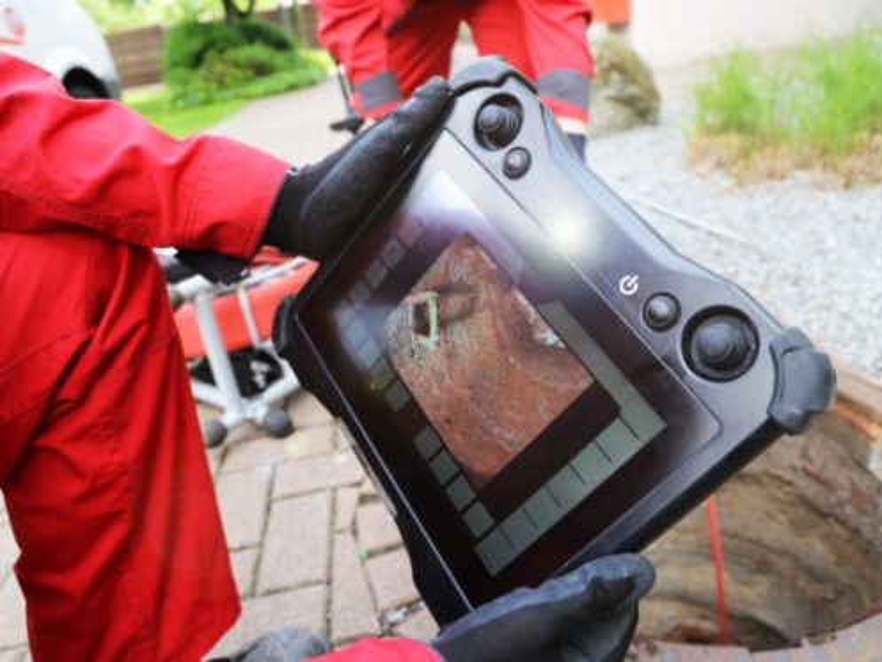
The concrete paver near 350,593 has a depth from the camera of 69.6 inches.
